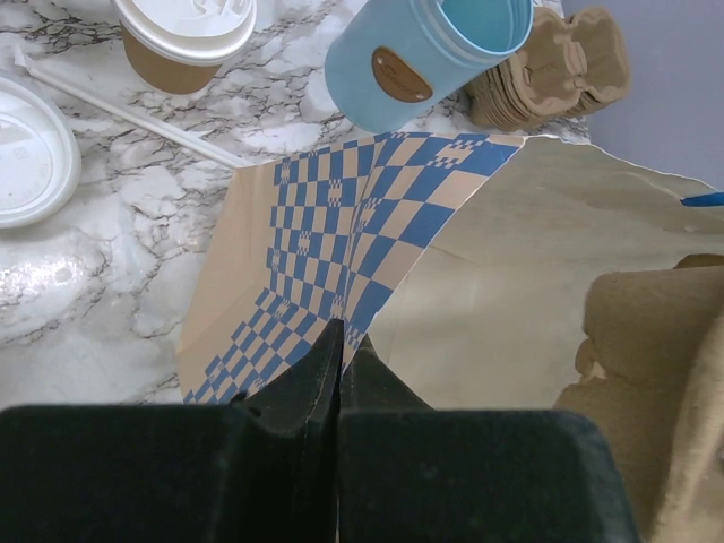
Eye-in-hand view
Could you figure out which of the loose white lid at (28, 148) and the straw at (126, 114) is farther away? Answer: The straw.
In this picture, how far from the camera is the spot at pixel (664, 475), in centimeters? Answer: 10.9cm.
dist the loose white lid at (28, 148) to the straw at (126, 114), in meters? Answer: 0.081m.
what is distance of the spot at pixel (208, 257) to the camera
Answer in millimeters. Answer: 319mm.
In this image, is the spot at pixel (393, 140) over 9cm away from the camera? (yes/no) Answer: Yes.
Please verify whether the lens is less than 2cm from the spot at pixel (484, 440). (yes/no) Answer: No.
